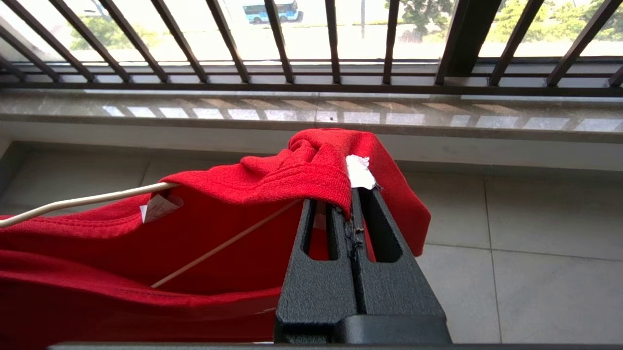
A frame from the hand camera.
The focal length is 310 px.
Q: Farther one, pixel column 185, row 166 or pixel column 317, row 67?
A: Pixel column 185, row 166.
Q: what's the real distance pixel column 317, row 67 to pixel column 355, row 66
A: Approx. 10.8 cm.
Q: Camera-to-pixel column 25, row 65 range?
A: Approx. 108.7 cm.
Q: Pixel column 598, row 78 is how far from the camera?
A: Approx. 75.8 cm.
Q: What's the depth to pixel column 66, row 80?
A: Approx. 105.1 cm.
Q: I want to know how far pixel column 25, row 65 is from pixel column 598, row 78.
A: Approx. 175.2 cm.
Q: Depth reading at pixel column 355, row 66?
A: Approx. 85.4 cm.
